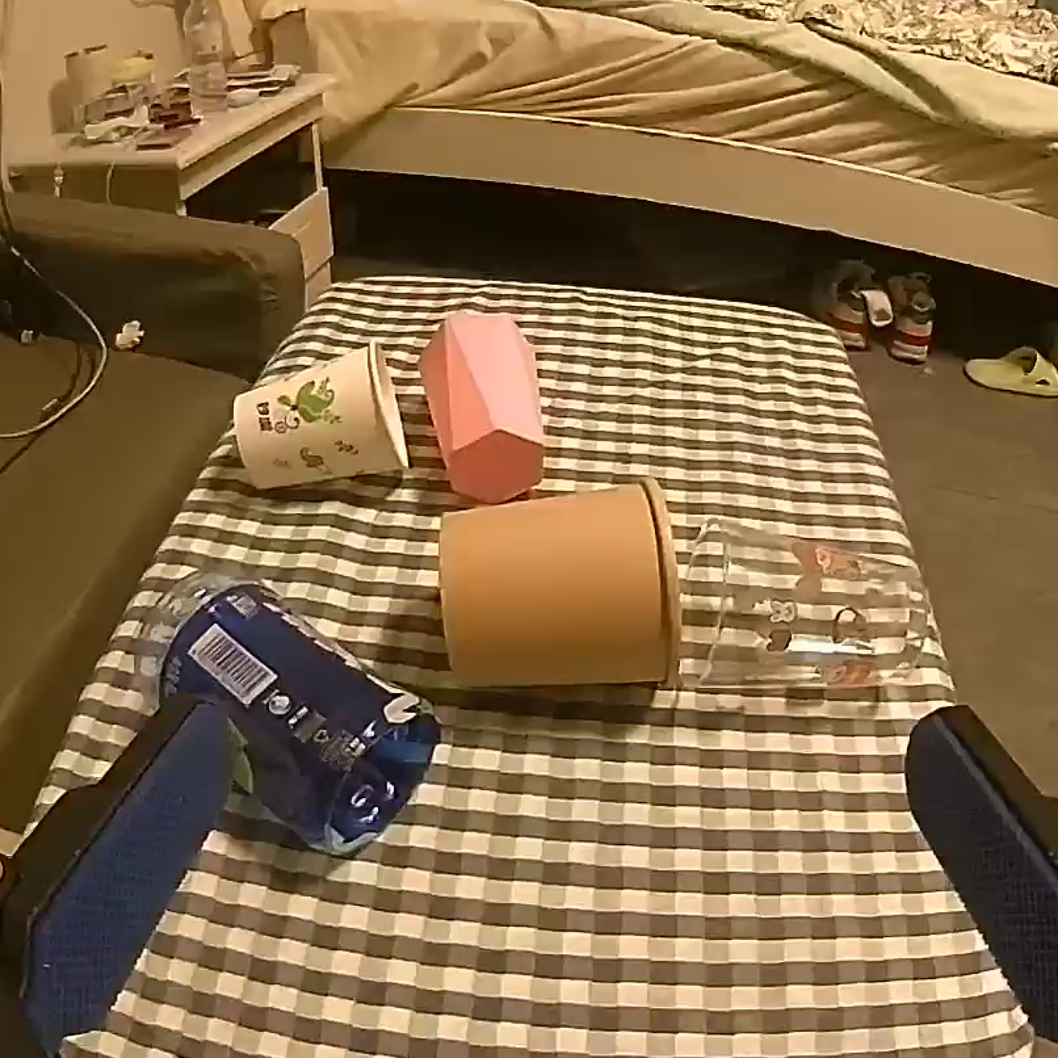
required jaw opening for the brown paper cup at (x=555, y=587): 87 millimetres.
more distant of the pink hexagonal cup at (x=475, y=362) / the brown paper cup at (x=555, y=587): The pink hexagonal cup.
